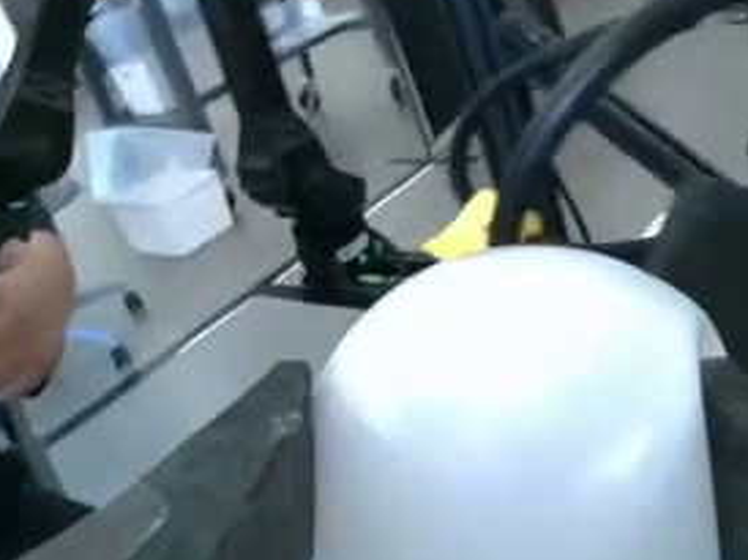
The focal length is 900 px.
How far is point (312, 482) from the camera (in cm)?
9.7
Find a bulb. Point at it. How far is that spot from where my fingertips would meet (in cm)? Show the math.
Where the fingertips would meet: at (499, 410), depth ≈ 10.9 cm
Bulb: at (517, 553), depth ≈ 8.7 cm
Ahead = object depth - fingertip depth = 8.7 - 10.9 = -2.2 cm
Right of the fingertips ≈ 0.0 cm
Down from the fingertips ≈ 1.0 cm
Distance = √(ahead² + right² + down²) = √((-2.2)² + 0.0² + 1.0²) = 2.4 cm
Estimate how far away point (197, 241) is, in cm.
398.4
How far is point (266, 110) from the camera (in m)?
0.79
